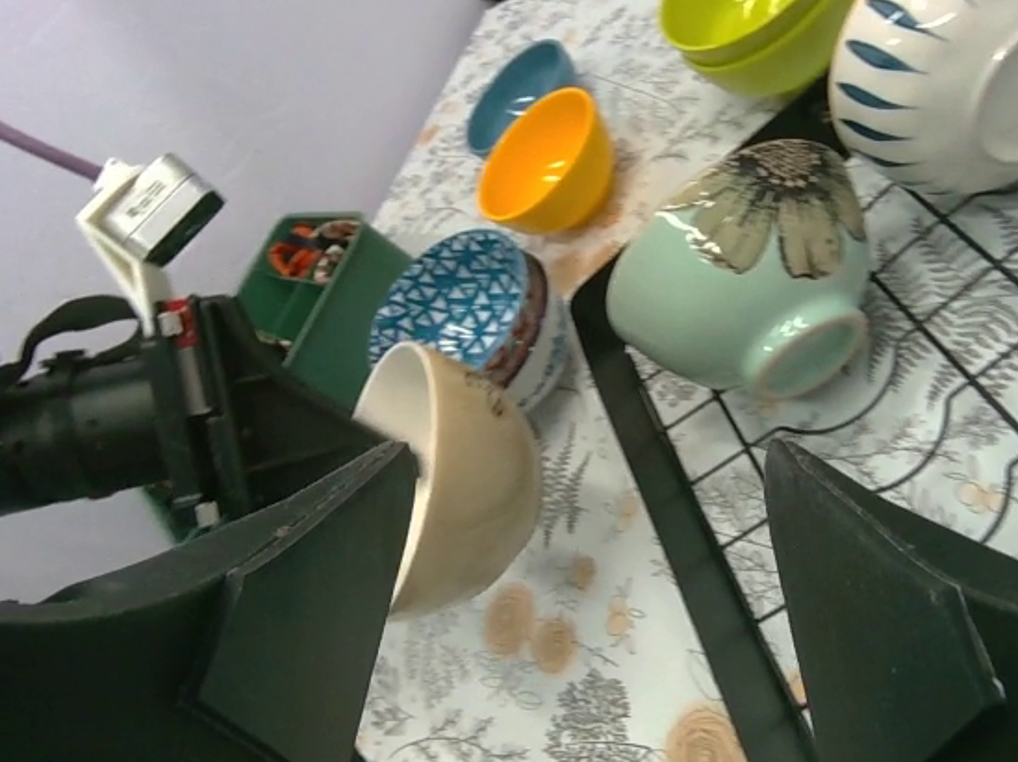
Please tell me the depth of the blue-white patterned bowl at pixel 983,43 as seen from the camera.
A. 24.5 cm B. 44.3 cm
A.
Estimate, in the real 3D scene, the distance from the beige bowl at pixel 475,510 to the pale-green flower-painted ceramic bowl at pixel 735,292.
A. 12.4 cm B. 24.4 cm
A.
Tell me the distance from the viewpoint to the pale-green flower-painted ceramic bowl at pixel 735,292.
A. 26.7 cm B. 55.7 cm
A.
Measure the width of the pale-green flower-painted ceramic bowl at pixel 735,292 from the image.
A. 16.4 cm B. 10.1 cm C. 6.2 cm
B.
